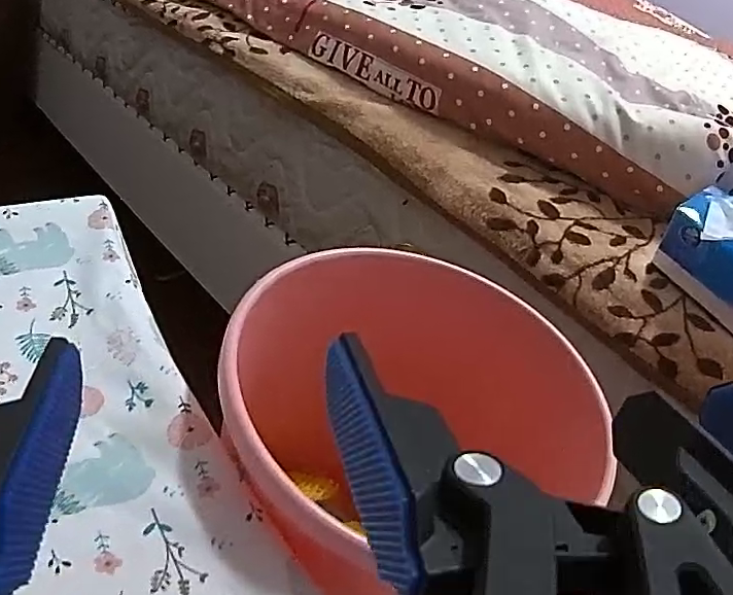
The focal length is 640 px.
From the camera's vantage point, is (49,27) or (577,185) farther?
(49,27)

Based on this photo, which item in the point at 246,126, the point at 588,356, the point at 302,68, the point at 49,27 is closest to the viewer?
the point at 588,356

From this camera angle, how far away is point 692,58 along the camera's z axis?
30.88 inches

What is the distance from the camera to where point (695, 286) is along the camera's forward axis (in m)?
0.522

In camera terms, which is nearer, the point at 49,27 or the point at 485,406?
the point at 485,406

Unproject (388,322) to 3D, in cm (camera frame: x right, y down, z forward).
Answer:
(1.5, 1.7, 42.4)

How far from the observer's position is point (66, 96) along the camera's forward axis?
3.619ft

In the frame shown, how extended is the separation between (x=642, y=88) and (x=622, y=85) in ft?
0.087

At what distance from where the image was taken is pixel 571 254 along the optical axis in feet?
1.830

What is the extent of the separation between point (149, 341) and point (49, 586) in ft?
0.487

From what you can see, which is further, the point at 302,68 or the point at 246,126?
the point at 246,126

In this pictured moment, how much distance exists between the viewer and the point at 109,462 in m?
0.272

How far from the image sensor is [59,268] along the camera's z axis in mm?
350

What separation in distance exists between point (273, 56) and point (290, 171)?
146mm

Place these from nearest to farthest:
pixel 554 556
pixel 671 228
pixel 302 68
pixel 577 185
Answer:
pixel 554 556
pixel 671 228
pixel 577 185
pixel 302 68

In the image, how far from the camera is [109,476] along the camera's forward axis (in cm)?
26.7

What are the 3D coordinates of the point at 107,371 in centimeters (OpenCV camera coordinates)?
(-13.2, 4.1, 30.9)

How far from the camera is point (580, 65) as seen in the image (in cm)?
64.6

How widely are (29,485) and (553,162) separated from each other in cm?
62.5

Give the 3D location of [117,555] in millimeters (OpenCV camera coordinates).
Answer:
(-98, 113, 240)

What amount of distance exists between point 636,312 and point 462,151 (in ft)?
0.795

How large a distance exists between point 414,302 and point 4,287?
0.257m

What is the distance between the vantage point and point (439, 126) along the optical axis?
0.662 metres
